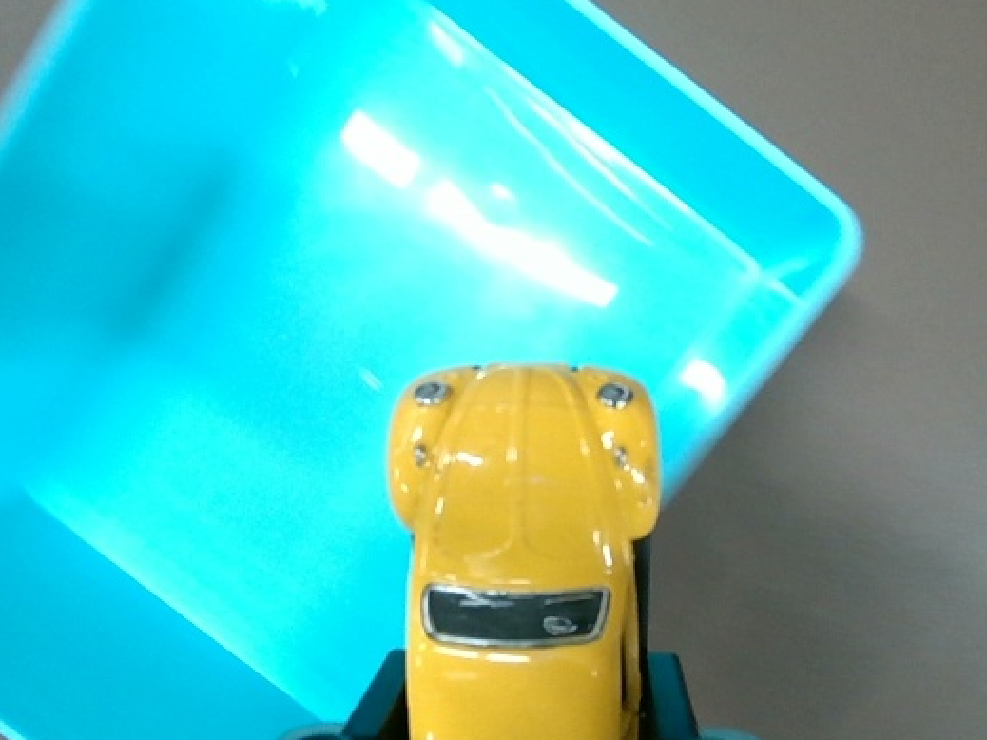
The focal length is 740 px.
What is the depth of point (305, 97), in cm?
31.8
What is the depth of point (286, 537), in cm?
34.8
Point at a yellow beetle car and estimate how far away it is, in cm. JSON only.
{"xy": [523, 465], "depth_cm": 12.2}
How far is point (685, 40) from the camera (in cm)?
30.8
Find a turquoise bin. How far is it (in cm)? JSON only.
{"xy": [261, 198], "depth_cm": 32.5}
